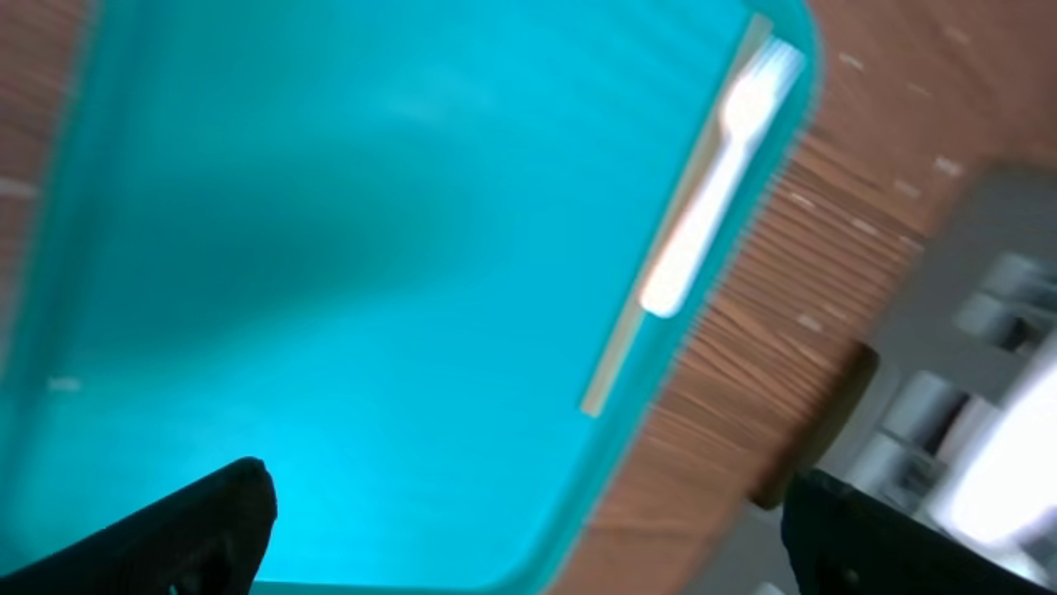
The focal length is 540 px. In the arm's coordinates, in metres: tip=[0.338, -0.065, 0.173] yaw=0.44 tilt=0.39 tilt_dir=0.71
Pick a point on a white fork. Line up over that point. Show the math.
White fork: at (762, 85)
Going straight down, the gripper lands at: (389, 243)
Gap right in the picture ~ 0.202 m
Gap up in the picture ~ 0.074 m
Picture right, in the arm's axes = (cos(yaw), sin(yaw)) = (cos(0.44), sin(0.44)) = (0.905, 0.426)
Picture up, in the arm's axes = (-sin(yaw), cos(yaw)) = (-0.426, 0.905)
Move = gap right * picture right + gap up * picture up = 0.202 * (0.905, 0.426) + 0.074 * (-0.426, 0.905) = (0.151, 0.153) m
Target = tip + move = (0.338, -0.065) + (0.151, 0.153) = (0.489, 0.088) m
Length of the move = sqrt(0.151**2 + 0.153**2) = 0.215 m
Lined up already (within 0.02 m)? 0.215 >= 0.02, so no
